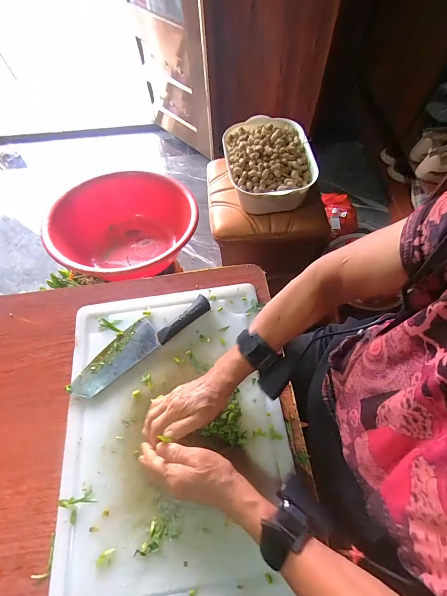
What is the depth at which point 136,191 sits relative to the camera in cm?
84.1

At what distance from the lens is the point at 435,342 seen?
0.250m

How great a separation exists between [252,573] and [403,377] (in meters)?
0.317

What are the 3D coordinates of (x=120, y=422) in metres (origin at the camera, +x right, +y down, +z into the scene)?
(-0.164, 0.197, 0.455)

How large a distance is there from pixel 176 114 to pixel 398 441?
7.454 ft

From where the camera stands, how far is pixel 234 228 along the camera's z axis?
0.942 metres

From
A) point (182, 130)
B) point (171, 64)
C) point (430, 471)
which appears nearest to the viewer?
point (430, 471)

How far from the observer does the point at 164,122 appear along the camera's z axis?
2.142 m

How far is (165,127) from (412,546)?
2.534 meters

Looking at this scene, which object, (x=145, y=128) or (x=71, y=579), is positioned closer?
(x=71, y=579)

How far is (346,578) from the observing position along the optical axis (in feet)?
0.938

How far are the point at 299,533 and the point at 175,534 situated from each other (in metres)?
0.178

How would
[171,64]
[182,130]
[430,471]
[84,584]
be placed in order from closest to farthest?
[430,471], [84,584], [171,64], [182,130]

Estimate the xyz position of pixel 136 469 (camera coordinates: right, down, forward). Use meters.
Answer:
(-0.130, 0.254, 0.426)

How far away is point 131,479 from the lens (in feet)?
1.378

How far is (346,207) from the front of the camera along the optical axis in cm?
137.0

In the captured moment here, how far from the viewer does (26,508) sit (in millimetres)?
423

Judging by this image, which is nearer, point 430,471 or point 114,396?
point 430,471

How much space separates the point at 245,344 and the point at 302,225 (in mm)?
627

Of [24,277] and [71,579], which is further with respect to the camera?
[24,277]

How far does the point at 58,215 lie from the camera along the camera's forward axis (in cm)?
77.1

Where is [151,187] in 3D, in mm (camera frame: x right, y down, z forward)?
(-211, -322, 836)

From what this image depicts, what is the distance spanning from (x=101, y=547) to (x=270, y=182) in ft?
2.885
